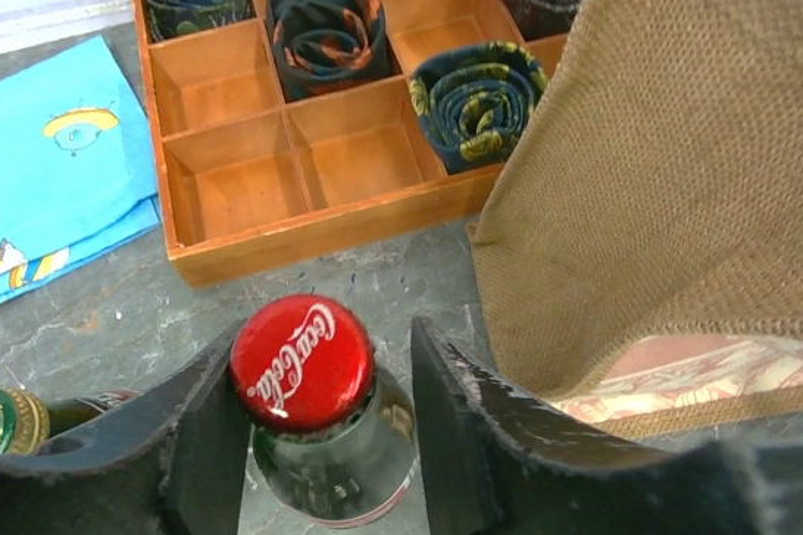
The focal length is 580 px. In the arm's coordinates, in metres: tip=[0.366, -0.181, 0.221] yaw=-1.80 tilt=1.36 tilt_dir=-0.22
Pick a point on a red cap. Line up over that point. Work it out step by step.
Red cap: at (300, 353)
Going straight down, the gripper lands at: (332, 330)
Error right in the picture ≈ -0.005 m
Error up in the picture ≈ -0.014 m
Picture right, in the arm's axes = (cos(yaw), sin(yaw)) = (cos(-1.80), sin(-1.80)) = (-0.227, -0.974)
Picture up, in the arm's axes = (-sin(yaw), cos(yaw)) = (0.974, -0.227)
Move = error right × picture right + error up × picture up = -0.005 × (-0.227, -0.974) + (-0.014) × (0.974, -0.227) = (-0.013, 0.008) m
New position = tip + move = (0.366, -0.181) + (-0.013, 0.008) = (0.353, -0.173) m
Length of the move = √((-0.013)² + 0.008²) = 0.015 m
Lined up before moving (within 0.02 m)? 0.015 < 0.02, so yes
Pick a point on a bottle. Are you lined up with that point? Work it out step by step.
Bottle: at (334, 441)
Going straight down, the gripper lands at: (332, 330)
Error right in the picture ≈ 0.001 m
Error up in the picture ≈ -0.030 m
Picture right, in the arm's axes = (cos(yaw), sin(yaw)) = (cos(-1.80), sin(-1.80)) = (-0.227, -0.974)
Picture up, in the arm's axes = (-sin(yaw), cos(yaw)) = (0.974, -0.227)
Move = error right × picture right + error up × picture up = 0.001 × (-0.227, -0.974) + (-0.030) × (0.974, -0.227) = (-0.029, 0.006) m
New position = tip + move = (0.366, -0.181) + (-0.029, 0.006) = (0.337, -0.175) m
Length of the move = √((-0.029)² + 0.006²) = 0.030 m
Lined up (within 0.02 m)? 0.030 ≥ 0.02, so no
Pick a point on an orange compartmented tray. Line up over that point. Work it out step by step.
Orange compartmented tray: at (271, 182)
Going straight down, the gripper lands at: (332, 330)
Error right in the picture ≈ -0.057 m
Error up in the picture ≈ 0.180 m
Picture right, in the arm's axes = (cos(yaw), sin(yaw)) = (cos(-1.80), sin(-1.80)) = (-0.227, -0.974)
Picture up, in the arm's axes = (-sin(yaw), cos(yaw)) = (0.974, -0.227)
Move = error right × picture right + error up × picture up = -0.057 × (-0.227, -0.974) + 0.180 × (0.974, -0.227) = (0.188, 0.015) m
New position = tip + move = (0.366, -0.181) + (0.188, 0.015) = (0.554, -0.166) m
Length of the move = √(0.188² + 0.015²) = 0.189 m
Lined up before moving (within 0.02 m)? 0.189 ≥ 0.02, so no
